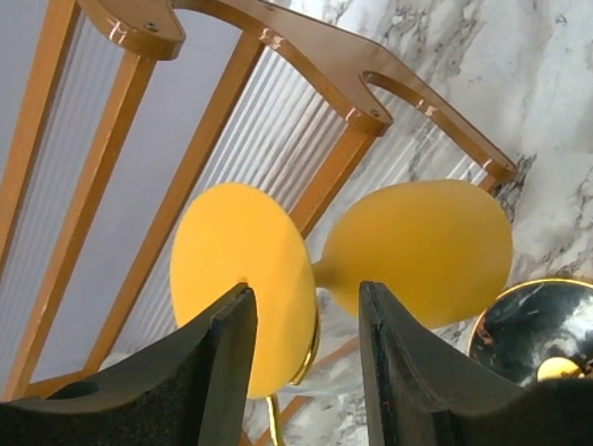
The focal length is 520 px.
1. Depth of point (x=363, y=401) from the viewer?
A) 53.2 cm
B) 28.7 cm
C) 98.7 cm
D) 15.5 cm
A
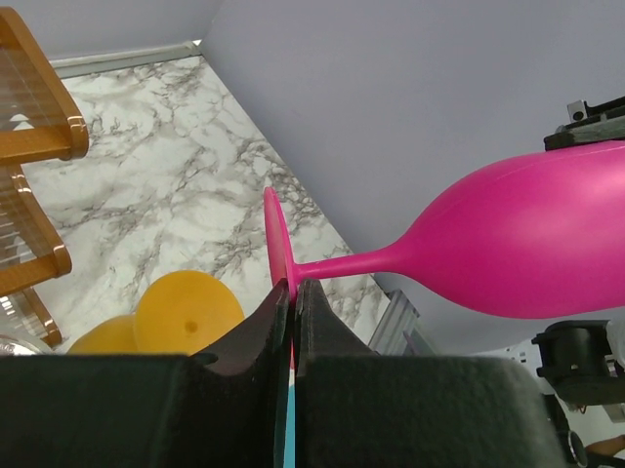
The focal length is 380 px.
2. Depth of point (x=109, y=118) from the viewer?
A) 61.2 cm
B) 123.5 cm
A
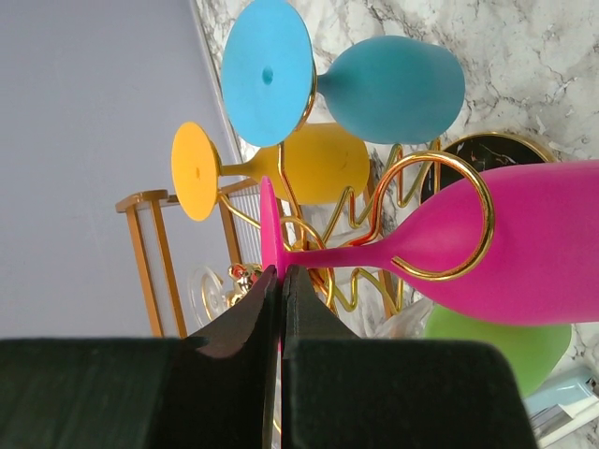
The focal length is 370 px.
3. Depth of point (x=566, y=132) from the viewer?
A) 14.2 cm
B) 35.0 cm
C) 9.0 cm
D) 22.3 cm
B
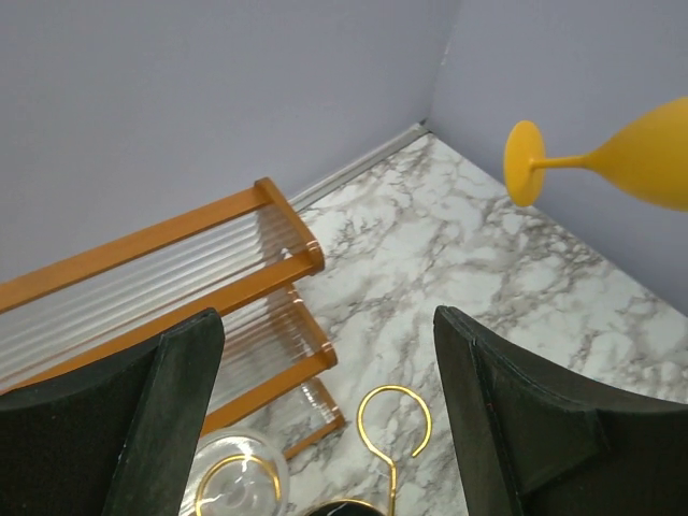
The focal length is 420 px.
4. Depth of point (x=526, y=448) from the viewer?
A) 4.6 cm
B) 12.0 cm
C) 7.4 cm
C
